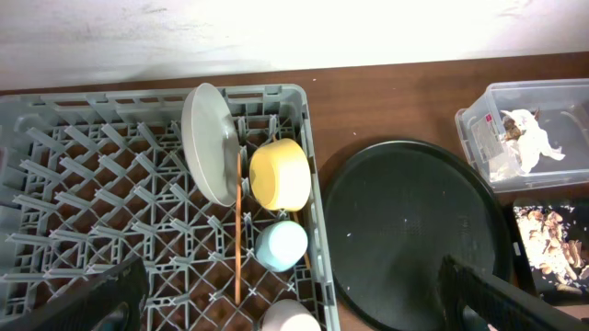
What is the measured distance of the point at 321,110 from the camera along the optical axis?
62.5 cm

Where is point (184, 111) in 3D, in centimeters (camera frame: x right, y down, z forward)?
(-14.5, -7.1, 38.7)

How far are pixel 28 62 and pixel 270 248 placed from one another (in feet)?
1.735

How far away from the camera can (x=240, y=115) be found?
565 millimetres

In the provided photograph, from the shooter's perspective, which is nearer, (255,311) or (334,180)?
(255,311)

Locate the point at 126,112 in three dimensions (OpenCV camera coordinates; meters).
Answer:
(-0.293, -0.093, 0.514)

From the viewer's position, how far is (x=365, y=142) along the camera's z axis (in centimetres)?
60.9

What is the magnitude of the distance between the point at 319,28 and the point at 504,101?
1.376ft

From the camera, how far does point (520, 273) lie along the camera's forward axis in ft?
1.765

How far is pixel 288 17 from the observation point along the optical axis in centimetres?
51.5

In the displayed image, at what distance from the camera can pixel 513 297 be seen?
0.066 metres

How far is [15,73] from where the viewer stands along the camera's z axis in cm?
53.0

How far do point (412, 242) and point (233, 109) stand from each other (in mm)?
407

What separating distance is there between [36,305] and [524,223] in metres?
0.849

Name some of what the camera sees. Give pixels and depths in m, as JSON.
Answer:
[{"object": "bowl", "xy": [280, 173], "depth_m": 0.428}, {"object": "pale plate", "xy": [211, 142], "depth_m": 0.480}]

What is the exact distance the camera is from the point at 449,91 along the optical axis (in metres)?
0.679

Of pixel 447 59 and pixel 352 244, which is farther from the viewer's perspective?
pixel 447 59

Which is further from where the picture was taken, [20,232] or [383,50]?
[383,50]
